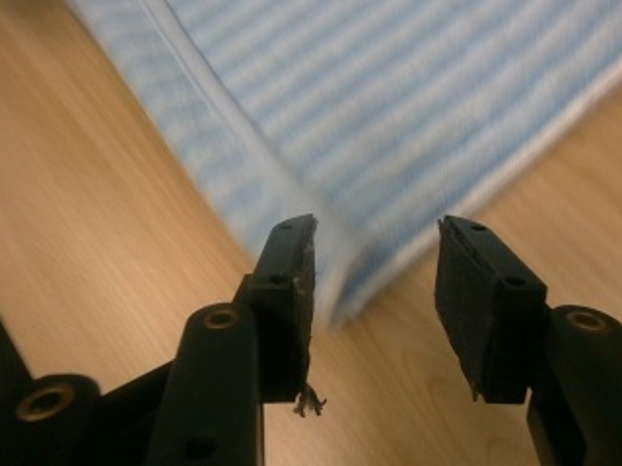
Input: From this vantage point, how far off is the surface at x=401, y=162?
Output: 20.1 centimetres
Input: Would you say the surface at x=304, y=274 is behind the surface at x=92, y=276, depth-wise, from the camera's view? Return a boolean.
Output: False
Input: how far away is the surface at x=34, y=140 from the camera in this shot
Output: 23.3 centimetres
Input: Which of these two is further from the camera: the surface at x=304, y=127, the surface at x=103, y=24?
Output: The surface at x=103, y=24
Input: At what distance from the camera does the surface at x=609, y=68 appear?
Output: 20.4 centimetres
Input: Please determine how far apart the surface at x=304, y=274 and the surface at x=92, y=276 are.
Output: 15.4 centimetres
